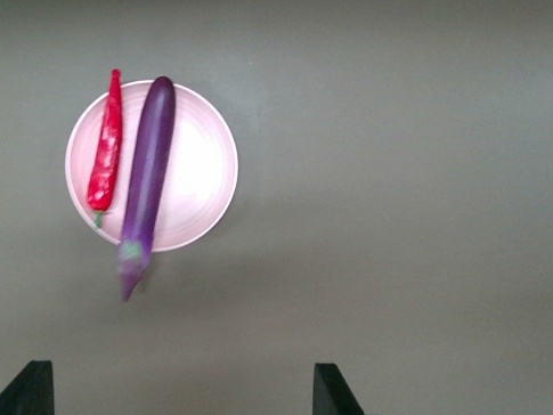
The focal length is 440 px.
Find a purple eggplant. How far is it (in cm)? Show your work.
Pixel: (155, 131)
Endpoints: (127, 300), (164, 77)
Size in the image = √((164 - 127)² + (300 - 77)²) = 226 px
True size ≈ 27.1 cm
Distance from the camera = focal length · true size / size in the image = 440 · 27.1 / 226 = 52.8 cm
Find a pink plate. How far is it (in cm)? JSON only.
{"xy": [201, 179], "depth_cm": 53.2}
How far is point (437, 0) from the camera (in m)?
0.530
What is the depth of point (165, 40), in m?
0.518
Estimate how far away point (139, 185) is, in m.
0.498
